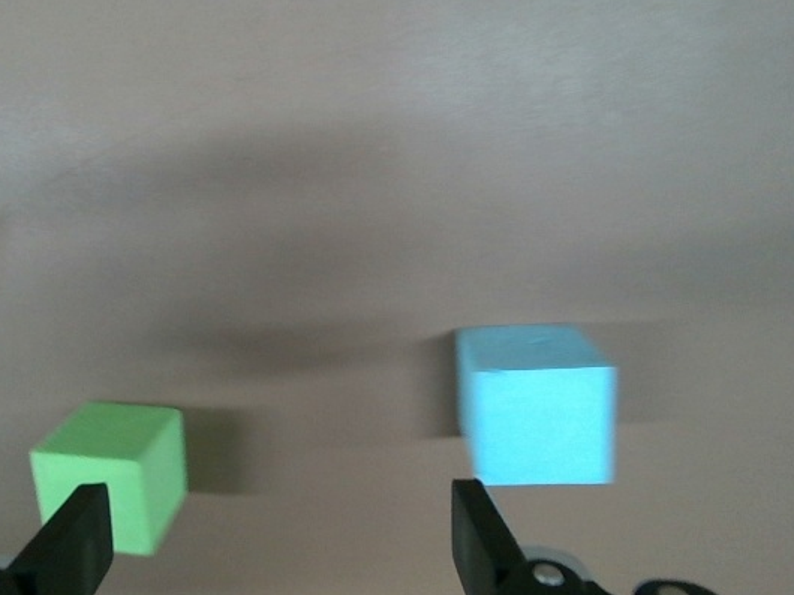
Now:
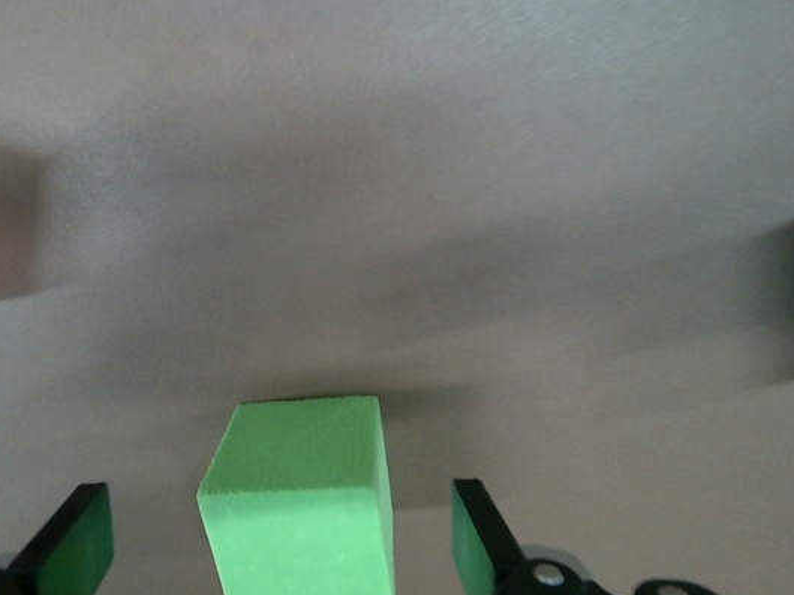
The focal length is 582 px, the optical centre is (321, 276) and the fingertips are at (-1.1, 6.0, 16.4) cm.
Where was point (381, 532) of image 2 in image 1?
[143, 494]
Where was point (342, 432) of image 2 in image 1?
[142, 428]
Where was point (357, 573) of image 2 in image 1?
[129, 519]
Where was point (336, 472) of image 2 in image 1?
[123, 451]
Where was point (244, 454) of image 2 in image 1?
[72, 432]
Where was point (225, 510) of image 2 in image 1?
[46, 464]
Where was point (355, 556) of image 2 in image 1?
[127, 508]
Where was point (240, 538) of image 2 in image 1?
[54, 484]
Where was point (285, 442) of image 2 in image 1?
[102, 429]
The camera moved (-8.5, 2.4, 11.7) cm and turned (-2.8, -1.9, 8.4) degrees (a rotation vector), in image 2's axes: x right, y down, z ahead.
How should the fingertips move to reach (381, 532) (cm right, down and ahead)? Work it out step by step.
Same point in image 1: (143, 494)
Lens distortion: small
Corrected for the turn = (143, 494) rotated by (2.8, 1.9, -8.4) degrees = (197, 482)
Parallax in x = 197 - 381 = -184 px
Pixels from centre = 197 - 321 = -124 px
Depth = (focal length × move right - pixels from centre × move ahead) / parallax = (582 × (-8.5) - (-124) × 11.7) / (-184) = (-4947 - (-1450.8)) / (-184) = -3496.2 / (-184) = 19.0 cm
Right of the camera = (x - centre x) × depth / focal length = (381 - 321) × 19.0 / 582 = 2.0 cm
Down from the camera = (y - centre y) × depth / focal length = (532 - 276) × 19.0 / 582 = 8.4 cm
From the fingertips = (right, down, depth) - fingertips = (2.0, 8.4, 19.0) - (-1.1, 6.0, 16.4) = (3.1, 2.4, 2.6) cm
Would the fingertips close on that exact spot? no
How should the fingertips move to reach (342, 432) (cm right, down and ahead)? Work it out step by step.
Same point in image 1: (142, 428)
Lens distortion: small
Corrected for the turn = (142, 428) rotated by (2.8, 1.9, -8.4) degrees = (186, 419)
Parallax in x = 186 - 342 = -156 px
Pixels from centre = 186 - 321 = -135 px
Depth = (focal length × move right - pixels from centre × move ahead) / parallax = (582 × (-8.5) - (-135) × 11.7) / (-156) = (-4947 - (-1579.5)) / (-156) = -3367.5 / (-156) = 21.6 cm
Right of the camera = (x - centre x) × depth / focal length = (342 - 321) × 21.6 / 582 = 0.8 cm
Down from the camera = (y - centre y) × depth / focal length = (432 - 276) × 21.6 / 582 = 5.8 cm
From the fingertips = (right, down, depth) - fingertips = (0.8, 5.8, 21.6) - (-1.1, 6.0, 16.4) = (1.9, -0.2, 5.2) cm
Would the fingertips close on that exact spot? no
